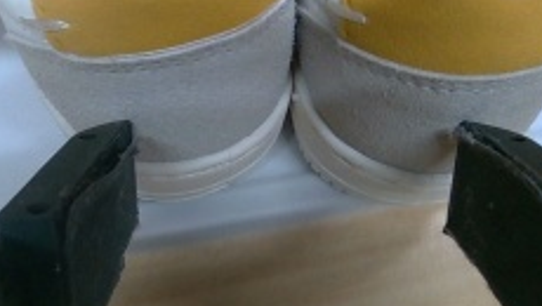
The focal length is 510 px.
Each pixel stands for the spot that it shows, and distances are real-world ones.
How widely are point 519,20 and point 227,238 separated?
89 millimetres

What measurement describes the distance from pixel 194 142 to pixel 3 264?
4.1 cm

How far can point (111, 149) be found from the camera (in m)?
0.083

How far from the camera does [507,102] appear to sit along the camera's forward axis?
0.092 m

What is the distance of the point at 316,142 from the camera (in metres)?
0.111

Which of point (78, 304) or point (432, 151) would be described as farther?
point (432, 151)

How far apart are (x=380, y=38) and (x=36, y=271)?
61 millimetres

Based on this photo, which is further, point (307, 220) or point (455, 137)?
point (307, 220)

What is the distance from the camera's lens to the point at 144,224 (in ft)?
0.425

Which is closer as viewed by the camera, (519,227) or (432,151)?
(519,227)

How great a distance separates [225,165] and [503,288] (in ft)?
0.181

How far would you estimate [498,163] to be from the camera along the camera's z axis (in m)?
0.083

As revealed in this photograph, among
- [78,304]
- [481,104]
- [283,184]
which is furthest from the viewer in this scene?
[283,184]

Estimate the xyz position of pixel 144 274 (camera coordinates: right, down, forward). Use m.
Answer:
(-0.033, 0.031, 0.133)

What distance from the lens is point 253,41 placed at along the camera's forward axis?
0.264 ft

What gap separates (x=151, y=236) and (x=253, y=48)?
67 mm

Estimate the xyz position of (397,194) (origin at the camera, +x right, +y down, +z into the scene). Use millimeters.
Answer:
(28, 9, 115)

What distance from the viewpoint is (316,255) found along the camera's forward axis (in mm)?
140

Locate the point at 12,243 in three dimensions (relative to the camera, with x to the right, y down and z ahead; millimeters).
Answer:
(-33, 12, 64)

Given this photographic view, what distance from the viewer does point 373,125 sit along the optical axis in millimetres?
98

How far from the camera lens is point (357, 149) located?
4.10 inches

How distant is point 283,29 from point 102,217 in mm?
42

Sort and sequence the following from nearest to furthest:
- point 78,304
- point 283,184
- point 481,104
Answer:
point 78,304
point 481,104
point 283,184
